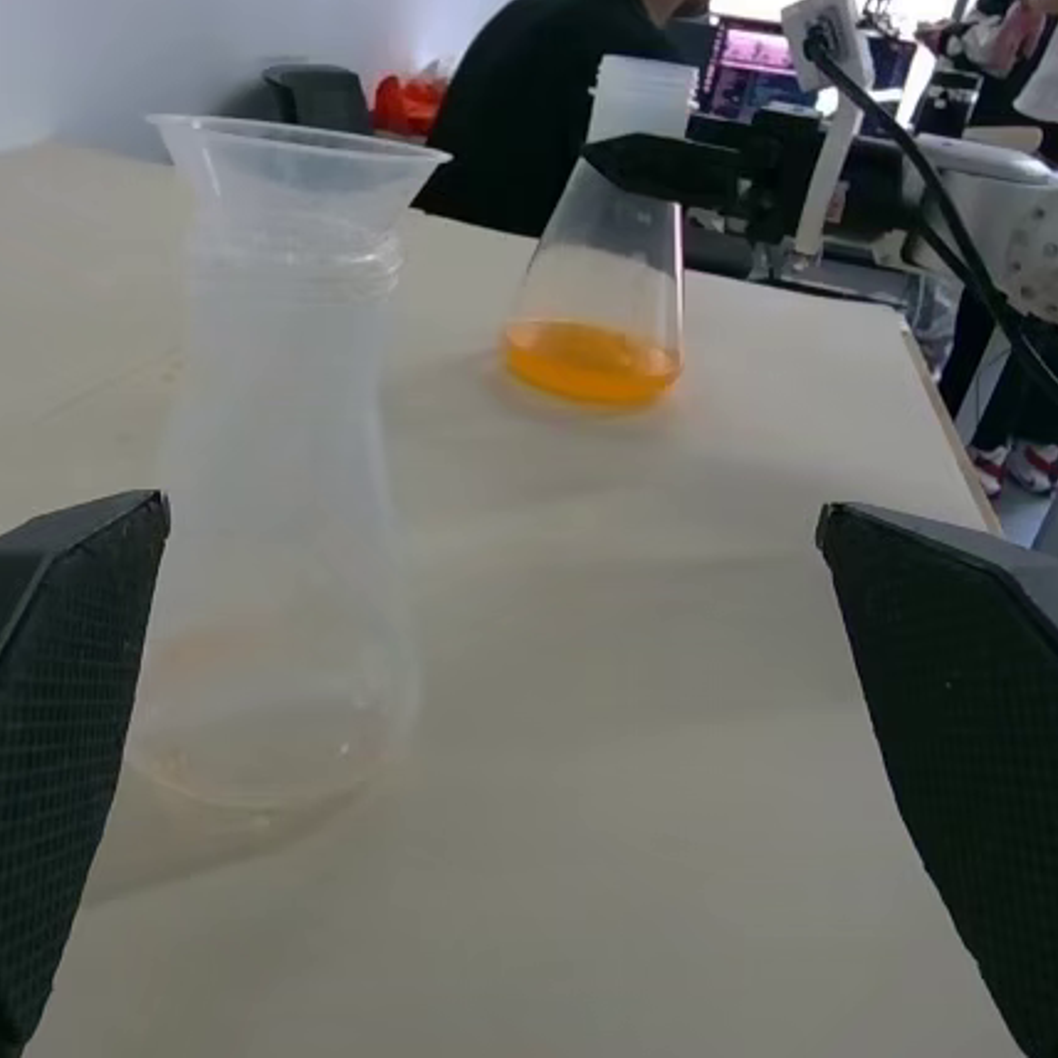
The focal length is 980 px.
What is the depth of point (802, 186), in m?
0.39
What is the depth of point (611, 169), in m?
0.41
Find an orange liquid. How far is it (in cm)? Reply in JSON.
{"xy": [589, 364], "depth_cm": 44.9}
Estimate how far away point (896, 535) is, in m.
0.09
